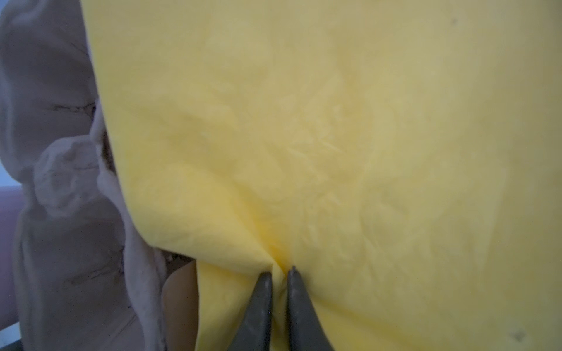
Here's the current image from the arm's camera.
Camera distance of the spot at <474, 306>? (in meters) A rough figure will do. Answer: ~0.09 m
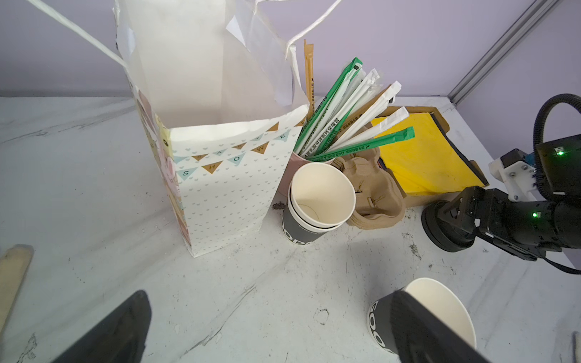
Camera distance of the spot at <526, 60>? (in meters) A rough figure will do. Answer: ~0.62 m
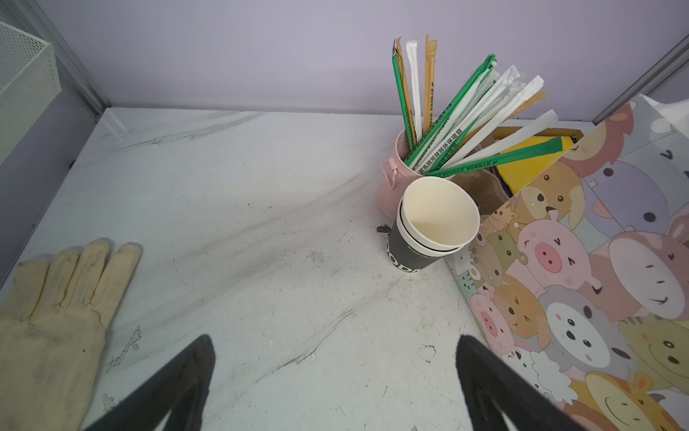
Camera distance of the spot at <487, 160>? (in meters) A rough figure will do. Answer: ~0.28 m
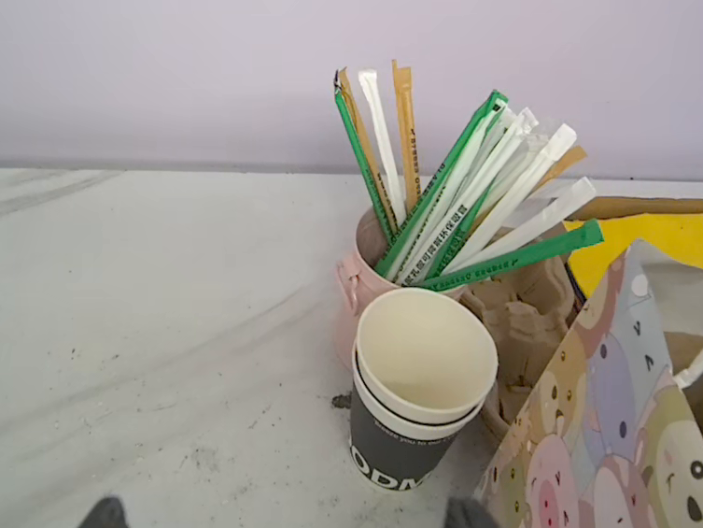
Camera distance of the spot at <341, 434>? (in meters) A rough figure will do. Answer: ~0.51 m
